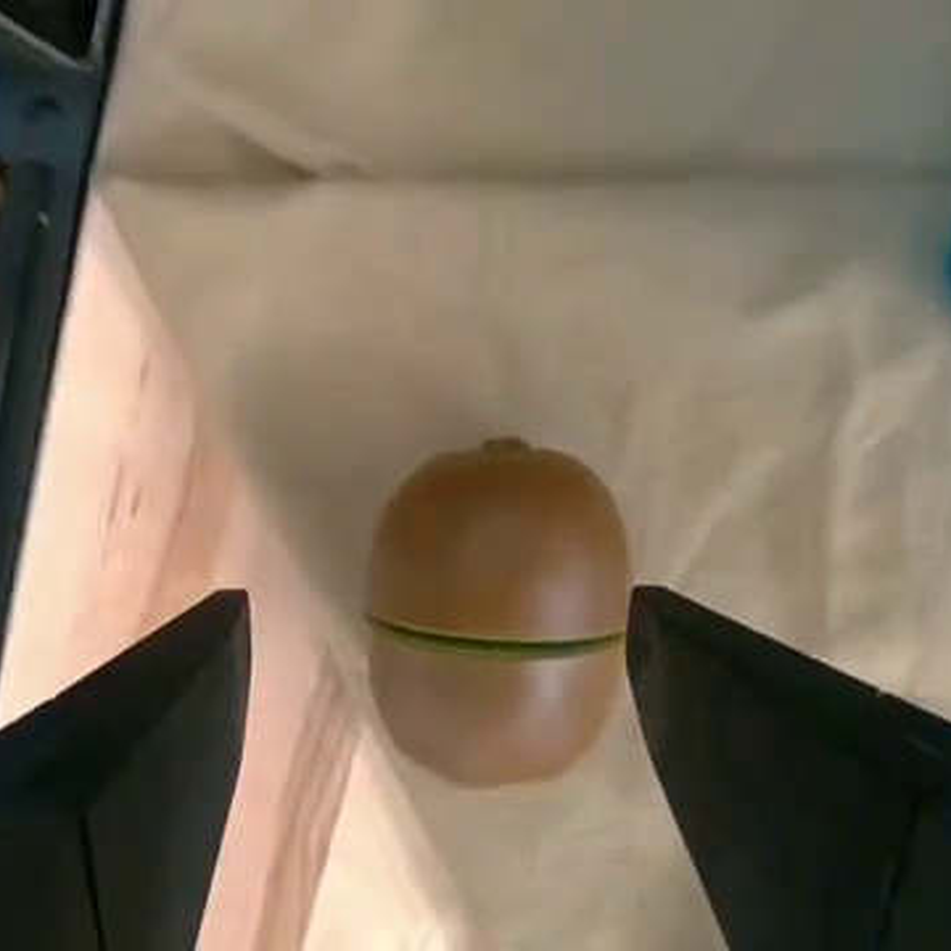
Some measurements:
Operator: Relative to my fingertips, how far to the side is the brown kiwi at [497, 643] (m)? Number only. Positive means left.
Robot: -0.011
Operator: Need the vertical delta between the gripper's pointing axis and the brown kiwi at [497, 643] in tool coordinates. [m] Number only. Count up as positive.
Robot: -0.021
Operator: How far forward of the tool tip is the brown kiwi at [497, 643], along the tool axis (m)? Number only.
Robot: 0.031
